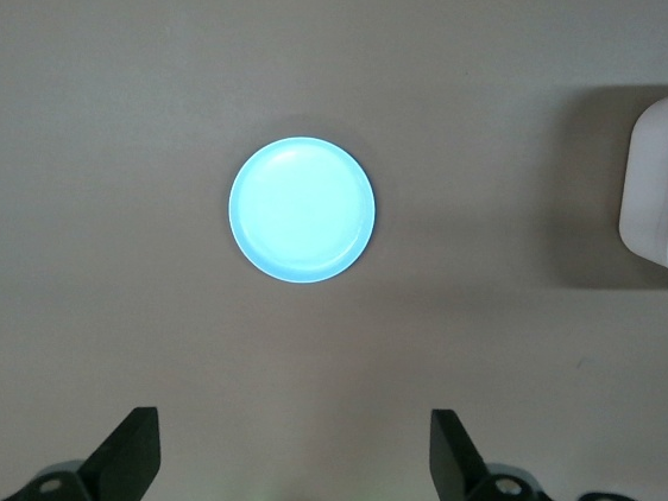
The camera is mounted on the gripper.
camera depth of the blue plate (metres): 0.600
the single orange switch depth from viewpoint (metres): No single orange switch in this image
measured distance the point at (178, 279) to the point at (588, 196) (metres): 0.551
